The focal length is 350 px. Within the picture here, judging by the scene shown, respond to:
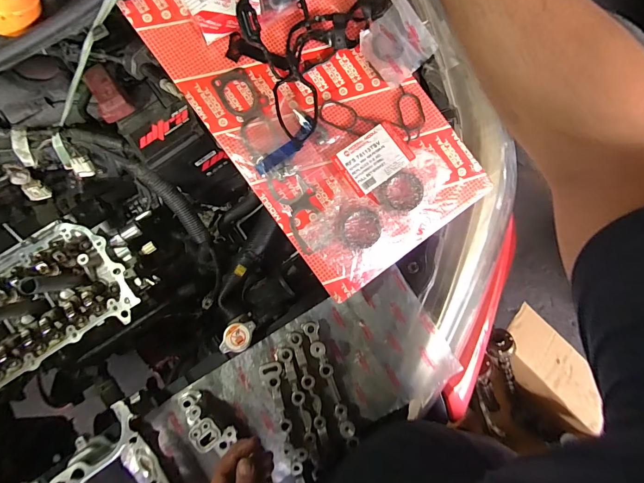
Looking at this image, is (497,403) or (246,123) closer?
(246,123)

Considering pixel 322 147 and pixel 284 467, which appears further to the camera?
pixel 284 467

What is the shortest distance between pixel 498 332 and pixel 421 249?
0.739 m

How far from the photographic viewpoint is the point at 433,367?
500mm

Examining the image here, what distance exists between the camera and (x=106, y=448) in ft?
1.710

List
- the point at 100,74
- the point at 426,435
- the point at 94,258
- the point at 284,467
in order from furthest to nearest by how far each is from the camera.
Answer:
1. the point at 94,258
2. the point at 284,467
3. the point at 100,74
4. the point at 426,435

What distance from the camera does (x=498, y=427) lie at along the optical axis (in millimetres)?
1332

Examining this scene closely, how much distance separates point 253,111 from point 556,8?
1.210 ft

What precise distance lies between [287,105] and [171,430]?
50.3 cm

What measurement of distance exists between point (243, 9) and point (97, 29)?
194 mm

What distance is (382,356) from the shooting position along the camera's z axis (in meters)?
0.519

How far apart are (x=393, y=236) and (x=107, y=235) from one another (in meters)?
0.546

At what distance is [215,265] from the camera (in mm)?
673

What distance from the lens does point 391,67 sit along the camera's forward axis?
1.581ft

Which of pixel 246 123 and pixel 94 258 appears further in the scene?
pixel 94 258

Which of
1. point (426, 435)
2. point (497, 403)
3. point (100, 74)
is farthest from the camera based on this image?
point (497, 403)

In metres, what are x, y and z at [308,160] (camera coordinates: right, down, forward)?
(-0.018, -0.113, 0.480)

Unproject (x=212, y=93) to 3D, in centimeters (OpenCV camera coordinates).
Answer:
(-15.1, -20.7, 47.9)

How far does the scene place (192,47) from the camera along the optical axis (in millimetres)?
477

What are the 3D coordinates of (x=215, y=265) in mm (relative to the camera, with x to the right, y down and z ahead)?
(-204, 45, 676)

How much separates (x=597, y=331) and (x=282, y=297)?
1.446ft

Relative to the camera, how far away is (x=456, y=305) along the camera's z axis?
0.517m

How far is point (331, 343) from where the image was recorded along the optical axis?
0.539m
